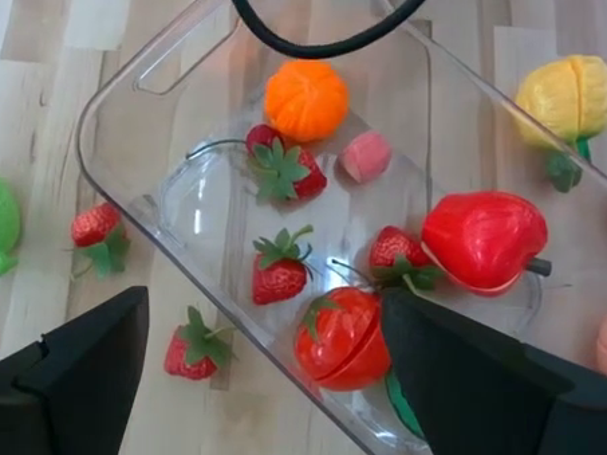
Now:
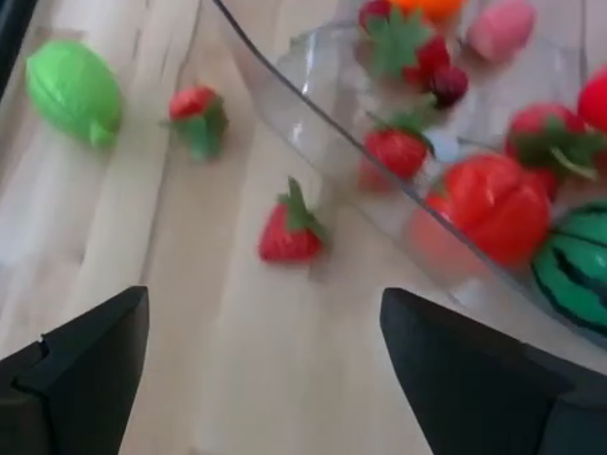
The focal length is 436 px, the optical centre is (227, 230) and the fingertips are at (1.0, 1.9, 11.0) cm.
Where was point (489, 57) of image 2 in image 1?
[357, 179]
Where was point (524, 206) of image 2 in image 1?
[376, 346]
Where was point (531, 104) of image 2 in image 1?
[388, 229]
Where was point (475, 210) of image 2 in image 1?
[338, 352]
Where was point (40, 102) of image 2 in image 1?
out of view
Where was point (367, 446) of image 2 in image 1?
out of view
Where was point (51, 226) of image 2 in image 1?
out of view
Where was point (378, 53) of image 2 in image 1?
[265, 175]
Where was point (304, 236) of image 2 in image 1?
[203, 363]
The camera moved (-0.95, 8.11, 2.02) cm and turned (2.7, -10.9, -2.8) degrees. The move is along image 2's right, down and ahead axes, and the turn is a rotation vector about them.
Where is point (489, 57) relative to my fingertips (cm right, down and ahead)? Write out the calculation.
Same point in image 1: (357, 179)
Lens distortion: small
Corrected for the turn = (357, 179) rotated by (-2.7, 10.9, 2.8) degrees = (455, 206)
Parallax in y = 206 - 57 = 149 px
Pixels from centre = 206 - 230 = -24 px
Depth = (focal length * move down - pixels from centre * move ahead) / parallax = (436 * 8.11 - (-24) * 2.02) / 149 = (3535.96 - (-48.48)) / 149 = 3584.44 / 149 = 24.1 cm
Right of the camera ~ 14.7 cm
Down from the camera ~ -9.7 cm
Offset = (right, down, depth) - fingertips = (14.7, -9.7, 24.1) - (1.0, 1.9, 11.0) = (13.7, -11.6, 13.1) cm
Between the fingers? no
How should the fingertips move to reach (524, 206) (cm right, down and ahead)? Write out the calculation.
Same point in image 1: (376, 346)
Lens distortion: small
Corrected for the turn = (376, 346) rotated by (-2.7, 10.9, 2.8) degrees = (472, 390)
Parallax in y = 390 - 206 = 184 px
Pixels from centre = 390 - 230 = 160 px
Depth = (focal length * move down - pixels from centre * move ahead) / parallax = (436 * 8.11 - 160 * 2.02) / 184 = (3535.96 - 323.2) / 184 = 3212.76 / 184 = 17.5 cm
Right of the camera ~ 12.1 cm
Down from the camera ~ -1.0 cm
Offset = (right, down, depth) - fingertips = (12.1, -1.0, 17.5) - (1.0, 1.9, 11.0) = (11.1, -2.9, 6.5) cm
Between the fingers? no
